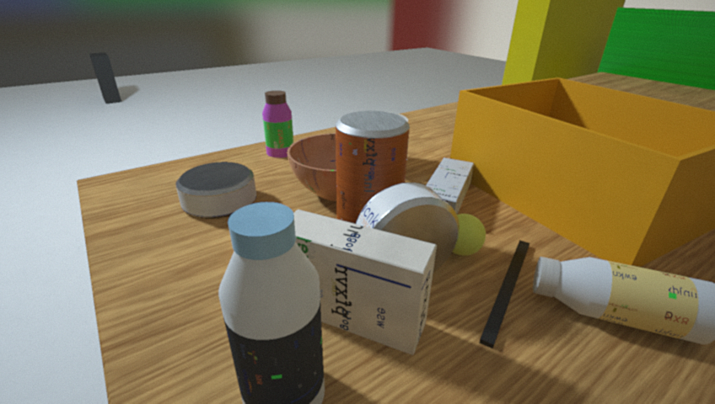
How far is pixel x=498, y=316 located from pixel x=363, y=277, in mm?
119 mm.
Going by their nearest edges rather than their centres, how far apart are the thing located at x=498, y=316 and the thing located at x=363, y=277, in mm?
40 mm.
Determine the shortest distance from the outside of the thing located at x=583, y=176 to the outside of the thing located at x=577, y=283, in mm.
41 mm.
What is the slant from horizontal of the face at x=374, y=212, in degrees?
47 deg.
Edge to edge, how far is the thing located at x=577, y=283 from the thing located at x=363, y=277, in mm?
90 mm.
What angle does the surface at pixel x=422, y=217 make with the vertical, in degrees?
0 deg.
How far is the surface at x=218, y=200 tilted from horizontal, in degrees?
90 deg.
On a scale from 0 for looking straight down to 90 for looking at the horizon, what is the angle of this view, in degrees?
60 deg.
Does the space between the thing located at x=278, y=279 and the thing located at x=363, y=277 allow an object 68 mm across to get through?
No.
